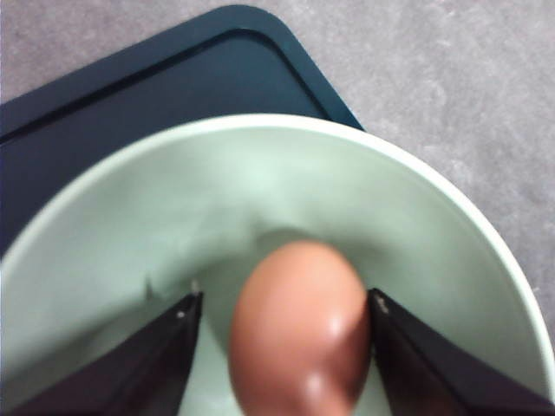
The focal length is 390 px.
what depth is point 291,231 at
roughly 14.4 centimeters
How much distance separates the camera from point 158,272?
roughly 12.8 centimeters
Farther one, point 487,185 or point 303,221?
point 487,185
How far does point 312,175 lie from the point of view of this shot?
roughly 12.6 centimeters
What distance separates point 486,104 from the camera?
roughly 20.0 centimeters
